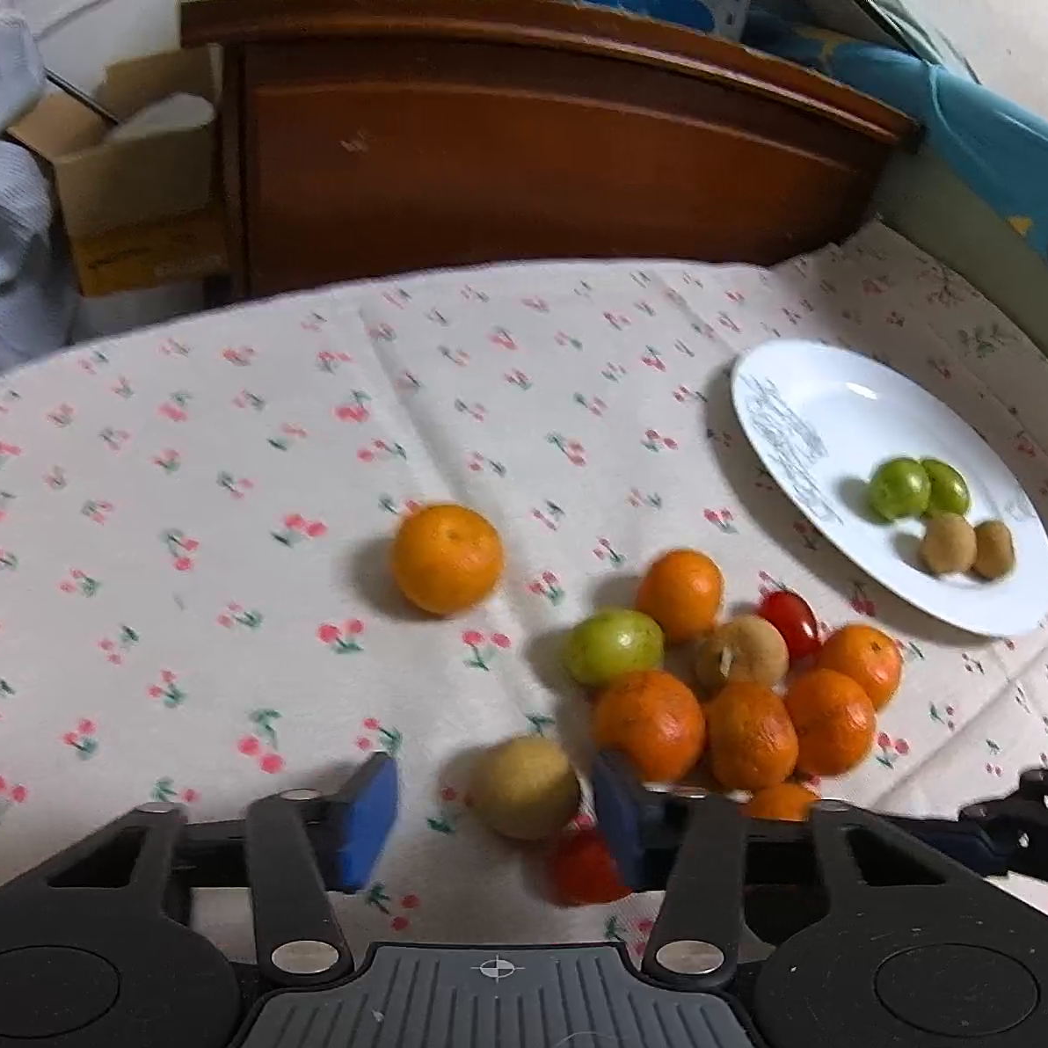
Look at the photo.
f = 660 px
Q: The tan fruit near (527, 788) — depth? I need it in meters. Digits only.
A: 0.155
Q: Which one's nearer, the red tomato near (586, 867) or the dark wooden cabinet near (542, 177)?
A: red tomato
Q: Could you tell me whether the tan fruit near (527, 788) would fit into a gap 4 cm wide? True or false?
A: True
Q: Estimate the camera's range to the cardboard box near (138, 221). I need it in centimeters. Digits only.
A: 38.2
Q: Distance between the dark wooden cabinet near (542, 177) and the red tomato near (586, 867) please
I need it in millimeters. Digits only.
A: 377
